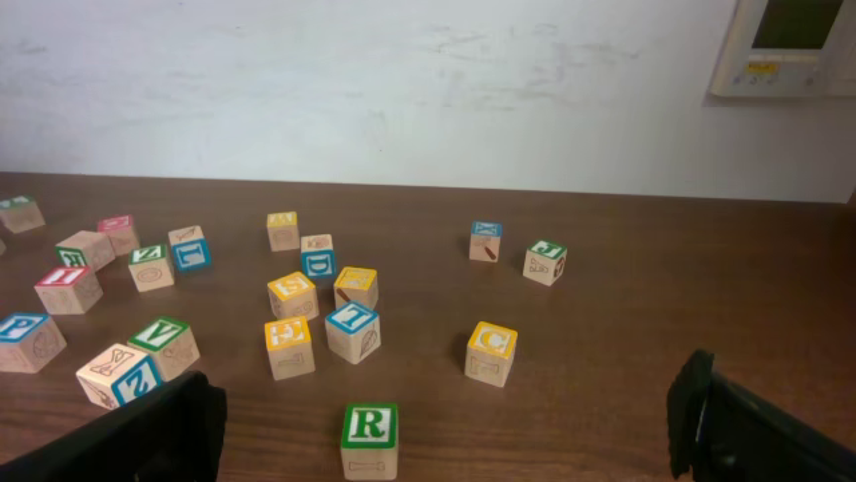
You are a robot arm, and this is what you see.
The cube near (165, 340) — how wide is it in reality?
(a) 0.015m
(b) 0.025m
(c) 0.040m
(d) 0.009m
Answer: c
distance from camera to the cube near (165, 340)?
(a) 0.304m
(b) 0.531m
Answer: a
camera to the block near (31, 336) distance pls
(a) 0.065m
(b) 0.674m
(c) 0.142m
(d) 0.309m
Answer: d
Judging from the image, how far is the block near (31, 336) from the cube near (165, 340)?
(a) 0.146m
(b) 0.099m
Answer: b
